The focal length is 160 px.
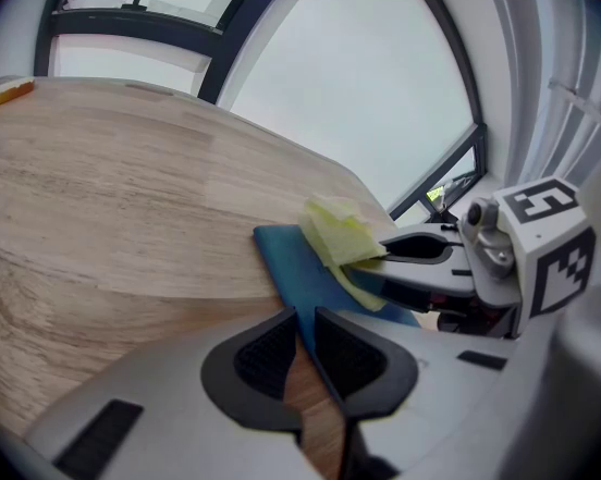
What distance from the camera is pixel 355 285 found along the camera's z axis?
0.14 metres

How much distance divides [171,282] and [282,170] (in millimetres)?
223

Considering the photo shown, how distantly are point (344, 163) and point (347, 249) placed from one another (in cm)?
99.1

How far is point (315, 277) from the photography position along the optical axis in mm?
136

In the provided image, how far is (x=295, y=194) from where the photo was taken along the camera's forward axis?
0.735ft

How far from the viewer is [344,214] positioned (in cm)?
12.5

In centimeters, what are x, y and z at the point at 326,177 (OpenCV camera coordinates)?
(5.8, -14.0, 35.1)

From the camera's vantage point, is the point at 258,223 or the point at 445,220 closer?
the point at 258,223

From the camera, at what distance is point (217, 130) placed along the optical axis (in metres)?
0.22

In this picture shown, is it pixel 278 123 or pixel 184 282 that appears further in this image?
pixel 278 123

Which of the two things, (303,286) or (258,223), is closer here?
(303,286)

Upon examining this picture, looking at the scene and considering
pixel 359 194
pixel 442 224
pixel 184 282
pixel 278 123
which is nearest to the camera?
pixel 184 282

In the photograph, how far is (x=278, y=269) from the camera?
0.399 ft

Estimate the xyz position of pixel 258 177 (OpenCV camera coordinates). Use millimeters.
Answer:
(-54, -79, 199)

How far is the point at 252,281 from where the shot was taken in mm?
113

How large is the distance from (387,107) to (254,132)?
2.803ft

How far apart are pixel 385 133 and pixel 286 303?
44.07 inches

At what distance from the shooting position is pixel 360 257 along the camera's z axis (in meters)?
0.12

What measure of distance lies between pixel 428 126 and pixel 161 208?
1.42m

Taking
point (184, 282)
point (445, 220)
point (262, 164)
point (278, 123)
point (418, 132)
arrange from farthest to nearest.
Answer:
1. point (445, 220)
2. point (418, 132)
3. point (278, 123)
4. point (262, 164)
5. point (184, 282)

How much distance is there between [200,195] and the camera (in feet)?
0.43

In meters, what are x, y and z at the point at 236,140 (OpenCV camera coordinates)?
(-0.105, -0.161, 0.232)

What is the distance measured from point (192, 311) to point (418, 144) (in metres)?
1.43
